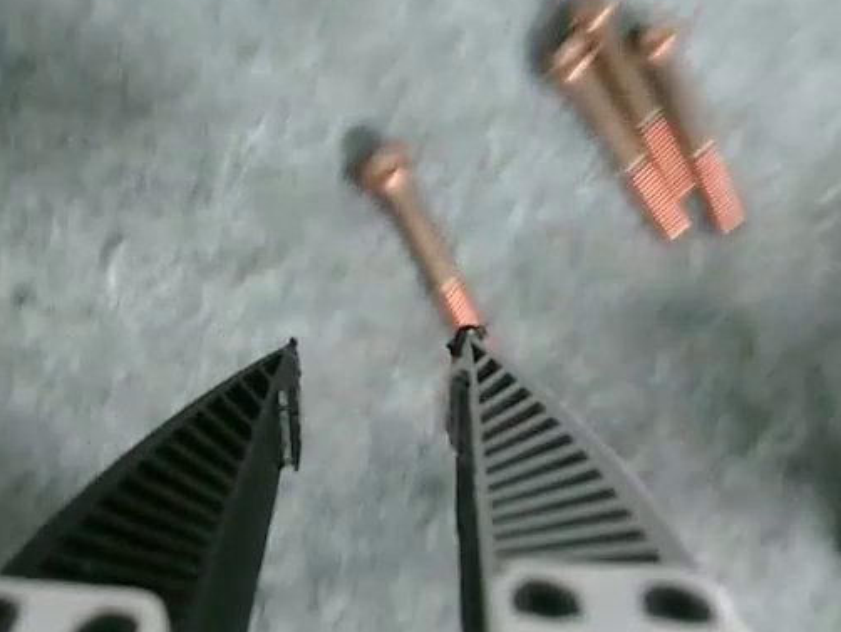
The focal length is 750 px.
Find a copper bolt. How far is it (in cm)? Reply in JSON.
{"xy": [572, 67], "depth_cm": 23.9}
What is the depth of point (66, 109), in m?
0.222
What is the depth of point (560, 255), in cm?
24.4
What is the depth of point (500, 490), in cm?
9.2
